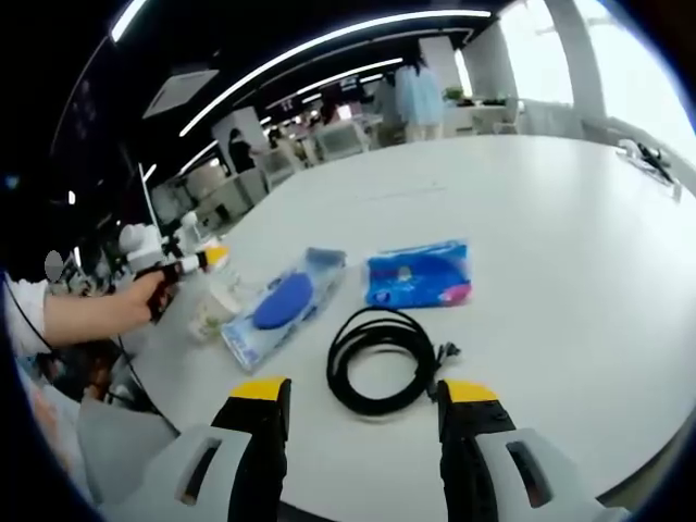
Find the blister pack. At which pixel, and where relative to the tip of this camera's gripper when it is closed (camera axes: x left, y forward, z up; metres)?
(281, 305), offset (0.124, 0.189, 0.006)

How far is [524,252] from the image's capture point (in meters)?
0.259

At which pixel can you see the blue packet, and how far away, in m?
(418, 273), 0.283 m

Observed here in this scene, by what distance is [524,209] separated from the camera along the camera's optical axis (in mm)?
329

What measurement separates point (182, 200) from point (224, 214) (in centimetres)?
146.8

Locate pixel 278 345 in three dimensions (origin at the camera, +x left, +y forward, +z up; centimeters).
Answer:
(10.2, 27.1, -9.5)

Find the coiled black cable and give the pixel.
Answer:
[382, 359]

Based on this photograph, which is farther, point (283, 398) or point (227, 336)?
point (227, 336)

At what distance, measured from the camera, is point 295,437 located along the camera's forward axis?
17.5 centimetres

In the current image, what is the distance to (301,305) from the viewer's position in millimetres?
305

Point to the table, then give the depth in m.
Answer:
(545, 219), 0.292 m

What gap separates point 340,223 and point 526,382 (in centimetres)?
43.2

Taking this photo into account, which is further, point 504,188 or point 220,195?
point 220,195

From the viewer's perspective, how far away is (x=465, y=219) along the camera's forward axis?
358mm

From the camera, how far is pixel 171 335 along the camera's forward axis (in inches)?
14.75

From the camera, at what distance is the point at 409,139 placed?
2157 mm

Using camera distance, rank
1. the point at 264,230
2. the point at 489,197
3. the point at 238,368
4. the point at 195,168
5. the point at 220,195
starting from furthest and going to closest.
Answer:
the point at 195,168 > the point at 220,195 > the point at 264,230 > the point at 489,197 > the point at 238,368

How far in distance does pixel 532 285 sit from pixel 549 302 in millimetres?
33

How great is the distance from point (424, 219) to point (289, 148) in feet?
8.841

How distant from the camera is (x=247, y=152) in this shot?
109.51 inches

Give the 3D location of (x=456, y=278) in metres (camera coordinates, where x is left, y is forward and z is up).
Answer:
(-0.115, 0.255, -0.009)
